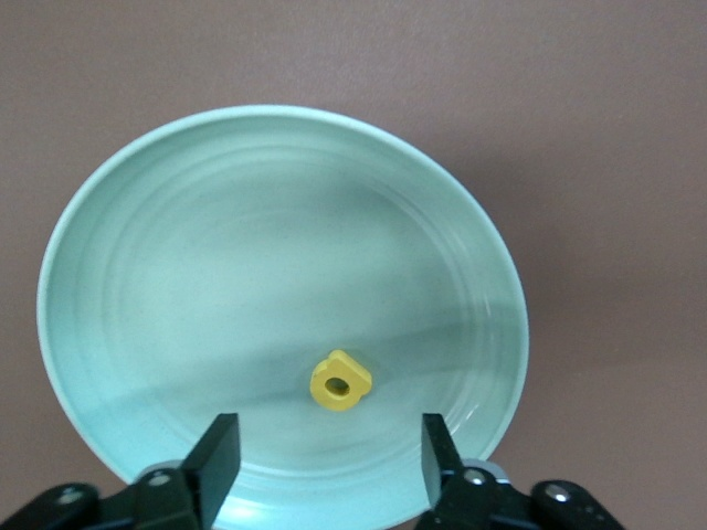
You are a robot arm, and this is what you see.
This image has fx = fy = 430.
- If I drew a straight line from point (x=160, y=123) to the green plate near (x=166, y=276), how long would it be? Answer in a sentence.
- The distance from point (x=160, y=123) to the green plate near (x=166, y=276) is 6.4 cm.
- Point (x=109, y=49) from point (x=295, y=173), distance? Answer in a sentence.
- The distance from point (x=109, y=49) to point (x=295, y=173) is 8.4 cm.
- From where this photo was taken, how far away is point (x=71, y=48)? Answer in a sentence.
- Point (x=71, y=48) lies at roughly 16.1 cm from the camera.
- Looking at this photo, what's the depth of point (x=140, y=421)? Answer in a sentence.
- Seen from the camera, point (x=140, y=421) lies at a depth of 19.9 cm.
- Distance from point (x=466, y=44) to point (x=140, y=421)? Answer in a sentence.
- Point (x=140, y=421) and point (x=466, y=44) sit about 21.4 cm from each other.
